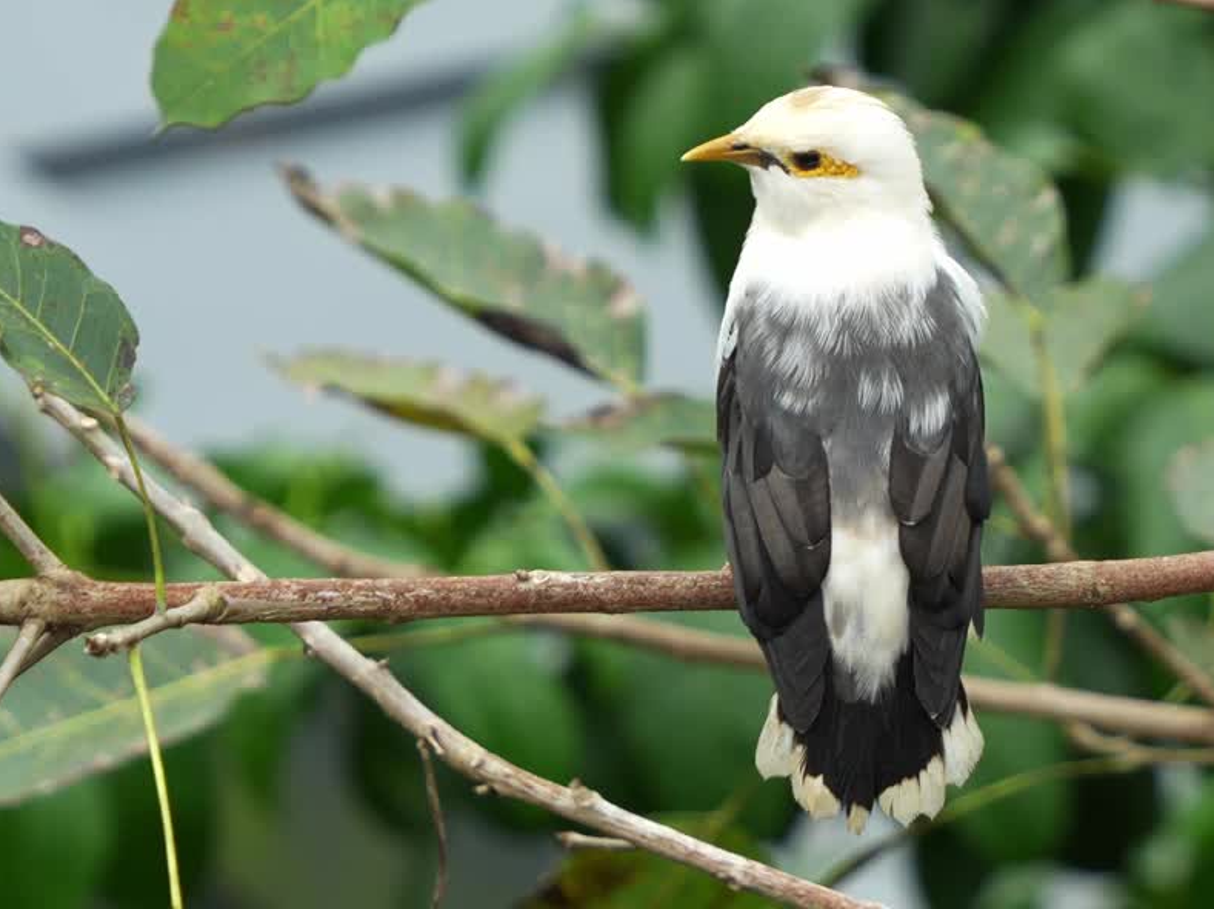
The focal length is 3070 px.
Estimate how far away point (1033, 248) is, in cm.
104.2
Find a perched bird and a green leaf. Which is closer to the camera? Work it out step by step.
Perched bird: pixel (854, 459), depth ≈ 88.7 cm
Green leaf: pixel (493, 276), depth ≈ 105.2 cm
Comparison: 88.7 < 105.2
Closer to the camera: perched bird
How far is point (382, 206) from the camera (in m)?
1.050
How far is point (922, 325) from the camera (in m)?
0.926
